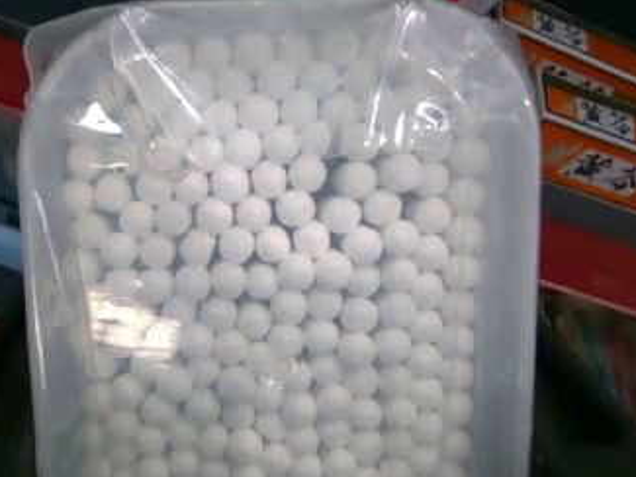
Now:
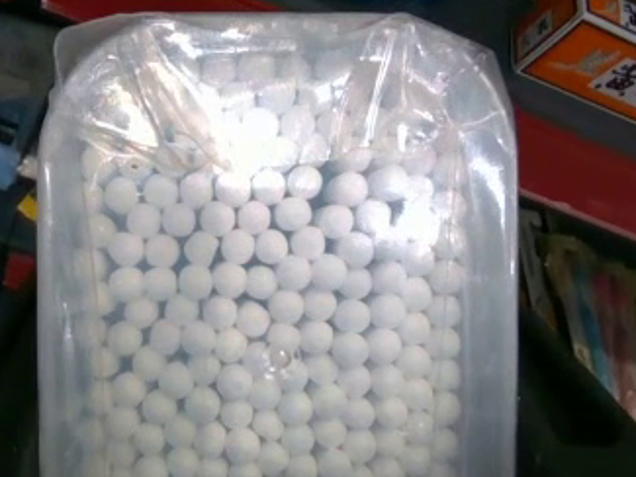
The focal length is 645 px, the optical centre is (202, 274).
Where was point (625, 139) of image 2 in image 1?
[598, 220]
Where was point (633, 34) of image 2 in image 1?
[591, 128]
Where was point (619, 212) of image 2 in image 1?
[601, 286]
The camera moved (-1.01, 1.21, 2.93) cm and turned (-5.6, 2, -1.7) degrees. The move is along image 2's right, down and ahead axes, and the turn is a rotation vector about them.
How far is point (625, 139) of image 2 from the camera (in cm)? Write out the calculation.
Same point in image 1: (598, 220)
Lens distortion: small
Without the rotation = (598, 220) rotated by (5.6, -2, 1.7) degrees = (574, 169)
Shift in x = 574 - 625 = -51 px
Pixels from centre = 574 - 202 = 372 px
Depth = (focal length * move right - pixels from centre * move ahead) / shift = (645 * (-1.01) - 372 * 2.93) / (-51) = (-651.45 - 1089.96) / (-51) = -1741.41 / (-51) = 34.1 cm
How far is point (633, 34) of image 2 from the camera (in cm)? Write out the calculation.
Same point in image 1: (591, 128)
Lens distortion: small
Without the rotation = (591, 128) rotated by (5.6, -2, 1.7) degrees = (576, 75)
Shift in x = 576 - 633 = -57 px
Pixels from centre = 576 - 202 = 374 px
Depth = (focal length * move right - pixels from centre * move ahead) / shift = (645 * (-1.01) - 374 * 2.93) / (-57) = (-651.45 - 1095.82) / (-57) = -1747.27 / (-57) = 30.7 cm
